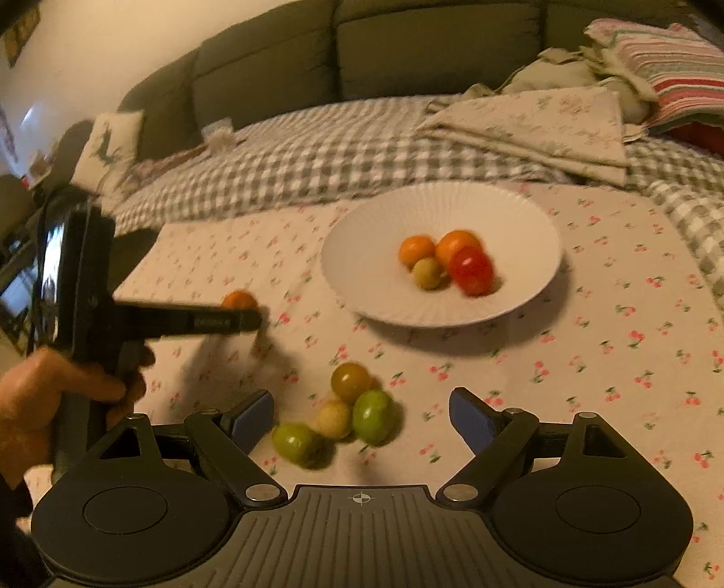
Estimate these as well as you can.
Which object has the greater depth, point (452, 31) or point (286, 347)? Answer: point (452, 31)
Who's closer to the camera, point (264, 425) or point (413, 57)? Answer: point (264, 425)
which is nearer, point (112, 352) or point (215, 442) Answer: point (215, 442)
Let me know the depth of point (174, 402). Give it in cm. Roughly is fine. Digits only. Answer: 27
